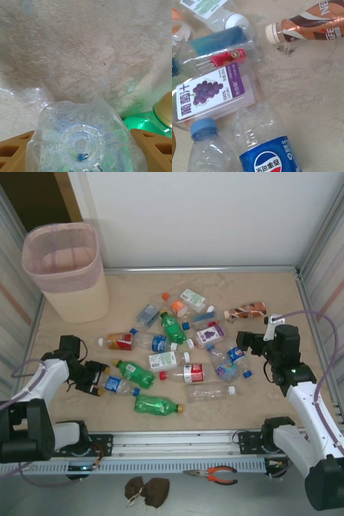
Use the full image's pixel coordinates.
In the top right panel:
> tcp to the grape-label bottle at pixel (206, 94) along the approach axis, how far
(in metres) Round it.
0.15 metres from the fingertips.
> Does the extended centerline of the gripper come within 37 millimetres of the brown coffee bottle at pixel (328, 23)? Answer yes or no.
no
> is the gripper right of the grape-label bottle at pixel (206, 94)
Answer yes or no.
yes
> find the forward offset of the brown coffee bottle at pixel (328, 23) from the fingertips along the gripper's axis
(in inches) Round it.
Looks like 8 inches.
